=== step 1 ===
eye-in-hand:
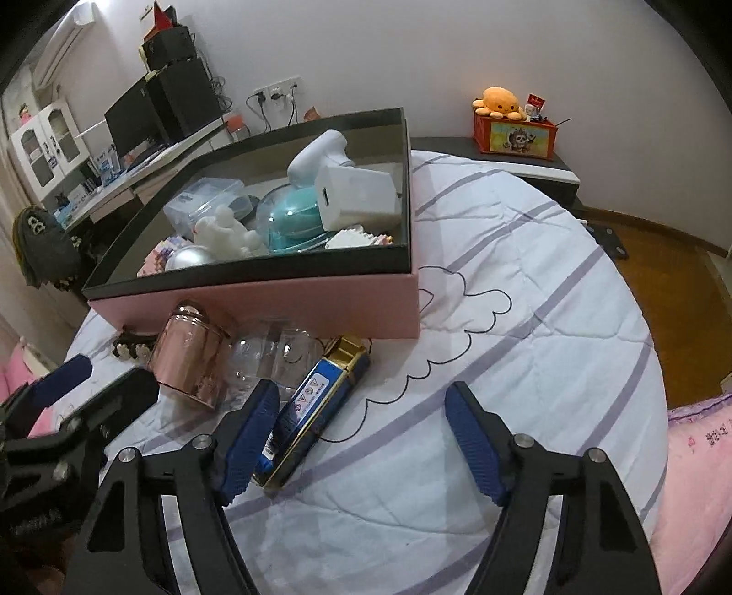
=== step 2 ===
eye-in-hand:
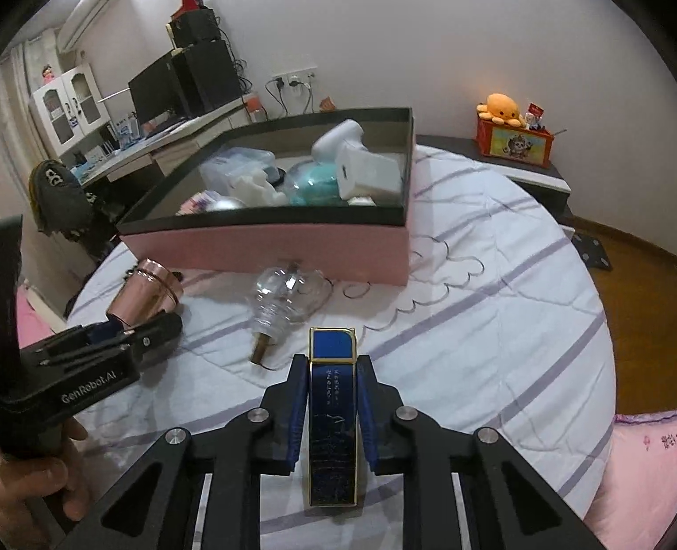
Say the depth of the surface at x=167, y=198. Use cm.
Around 27.9cm.

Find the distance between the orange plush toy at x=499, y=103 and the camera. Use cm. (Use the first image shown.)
Around 72.9cm.

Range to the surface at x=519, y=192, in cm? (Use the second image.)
Around 22.6cm.

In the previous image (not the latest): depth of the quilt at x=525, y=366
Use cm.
Around 11.9cm.

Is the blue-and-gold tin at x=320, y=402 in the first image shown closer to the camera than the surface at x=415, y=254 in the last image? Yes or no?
Yes.

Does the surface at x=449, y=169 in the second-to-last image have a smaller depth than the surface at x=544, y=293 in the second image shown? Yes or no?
No.

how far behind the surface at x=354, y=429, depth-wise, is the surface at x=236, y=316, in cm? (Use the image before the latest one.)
Around 2.5cm.

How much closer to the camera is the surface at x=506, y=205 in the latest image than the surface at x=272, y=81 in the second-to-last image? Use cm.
71.2cm.

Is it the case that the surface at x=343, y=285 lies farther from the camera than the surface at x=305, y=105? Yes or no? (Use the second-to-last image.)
No.

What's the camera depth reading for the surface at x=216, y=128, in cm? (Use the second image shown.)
Around 101.1cm.

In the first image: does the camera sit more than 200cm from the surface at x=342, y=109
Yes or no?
No.

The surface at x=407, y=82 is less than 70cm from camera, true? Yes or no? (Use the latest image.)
No.

